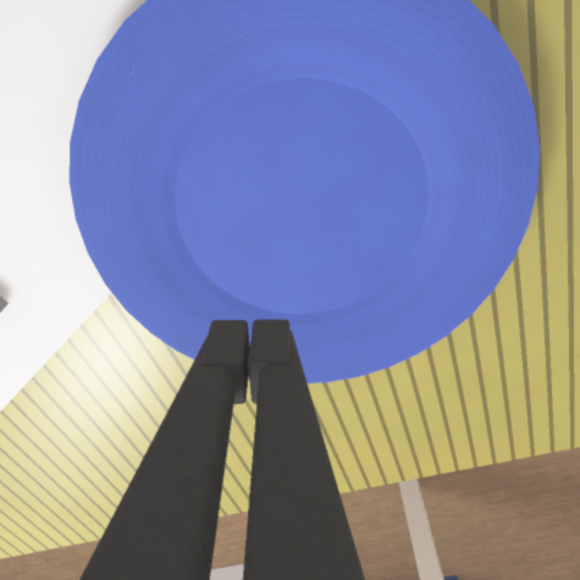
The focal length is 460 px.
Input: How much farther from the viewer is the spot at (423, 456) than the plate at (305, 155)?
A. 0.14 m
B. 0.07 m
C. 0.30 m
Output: A
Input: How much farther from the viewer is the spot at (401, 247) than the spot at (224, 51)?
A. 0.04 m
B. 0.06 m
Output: B
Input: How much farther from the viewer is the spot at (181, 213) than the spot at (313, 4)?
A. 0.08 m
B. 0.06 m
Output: B
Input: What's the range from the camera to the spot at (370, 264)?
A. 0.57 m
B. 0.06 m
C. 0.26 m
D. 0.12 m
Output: C
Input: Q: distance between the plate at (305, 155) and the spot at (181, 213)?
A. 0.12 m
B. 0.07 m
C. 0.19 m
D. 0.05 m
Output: B
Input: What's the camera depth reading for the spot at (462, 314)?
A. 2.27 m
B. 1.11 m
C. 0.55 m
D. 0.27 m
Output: D
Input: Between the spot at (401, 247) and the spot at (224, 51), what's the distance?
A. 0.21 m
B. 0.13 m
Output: B
